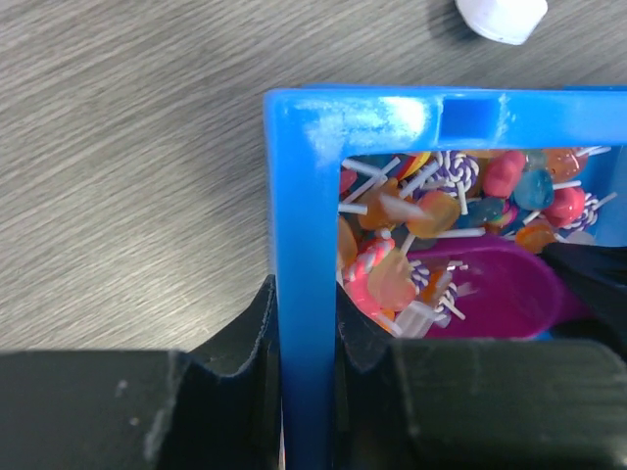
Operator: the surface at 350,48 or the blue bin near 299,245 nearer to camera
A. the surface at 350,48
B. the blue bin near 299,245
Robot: B. the blue bin near 299,245
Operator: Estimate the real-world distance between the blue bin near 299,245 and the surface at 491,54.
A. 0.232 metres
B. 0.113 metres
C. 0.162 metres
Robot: C. 0.162 metres
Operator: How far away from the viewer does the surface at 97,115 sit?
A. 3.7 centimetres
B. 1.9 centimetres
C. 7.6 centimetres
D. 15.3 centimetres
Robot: D. 15.3 centimetres
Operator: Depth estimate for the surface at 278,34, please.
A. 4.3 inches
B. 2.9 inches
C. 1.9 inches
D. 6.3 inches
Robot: D. 6.3 inches
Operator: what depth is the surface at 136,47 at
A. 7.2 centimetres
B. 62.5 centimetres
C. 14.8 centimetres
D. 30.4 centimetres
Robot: C. 14.8 centimetres
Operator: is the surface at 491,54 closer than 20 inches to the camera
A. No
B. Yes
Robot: B. Yes
